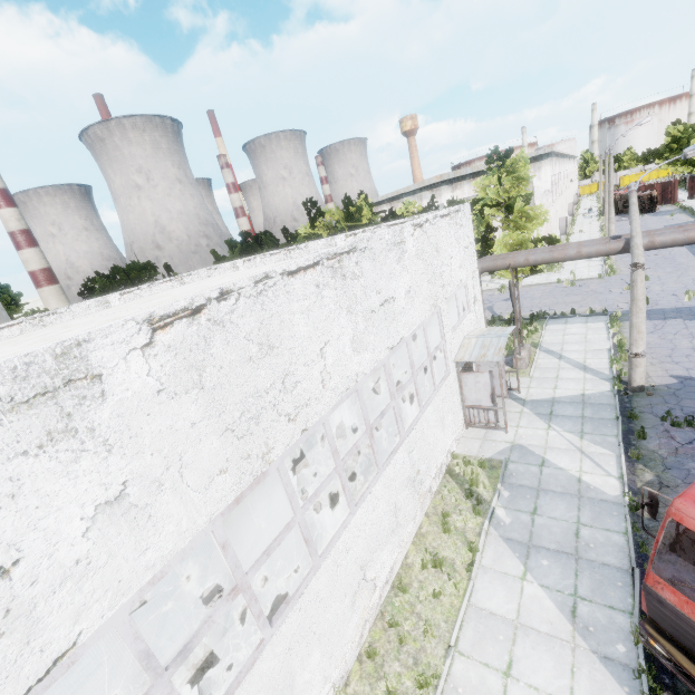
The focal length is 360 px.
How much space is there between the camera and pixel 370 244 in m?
8.26

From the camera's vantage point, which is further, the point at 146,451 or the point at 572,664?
the point at 572,664

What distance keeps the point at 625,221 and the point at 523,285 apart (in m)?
29.1

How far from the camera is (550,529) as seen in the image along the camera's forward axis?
9027mm

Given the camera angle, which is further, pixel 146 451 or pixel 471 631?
pixel 471 631

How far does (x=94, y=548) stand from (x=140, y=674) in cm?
737

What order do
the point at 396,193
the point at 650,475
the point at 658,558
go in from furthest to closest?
the point at 396,193 → the point at 650,475 → the point at 658,558

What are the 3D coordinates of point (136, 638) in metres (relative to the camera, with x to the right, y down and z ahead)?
(-2.36, 3.26, 3.98)

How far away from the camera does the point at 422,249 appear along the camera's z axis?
10.7m

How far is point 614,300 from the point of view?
22.3 meters

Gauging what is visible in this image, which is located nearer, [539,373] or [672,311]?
[539,373]

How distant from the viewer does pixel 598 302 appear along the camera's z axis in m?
22.6

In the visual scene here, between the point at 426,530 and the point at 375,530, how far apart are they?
2.55 metres

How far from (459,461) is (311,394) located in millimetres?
7933

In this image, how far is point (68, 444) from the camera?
3.49 metres

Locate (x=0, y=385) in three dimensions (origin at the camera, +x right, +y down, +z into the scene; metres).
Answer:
(-3.00, 0.33, 3.11)

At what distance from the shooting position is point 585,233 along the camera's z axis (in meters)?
45.7

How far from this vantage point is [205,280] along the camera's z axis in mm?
22335

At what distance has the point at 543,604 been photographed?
7.50 metres

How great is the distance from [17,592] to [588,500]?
11.6m

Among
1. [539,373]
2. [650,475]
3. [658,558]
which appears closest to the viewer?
[658,558]

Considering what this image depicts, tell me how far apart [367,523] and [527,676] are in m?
3.83

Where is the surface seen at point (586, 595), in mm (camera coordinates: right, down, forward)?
(5047, 5233, 7452)
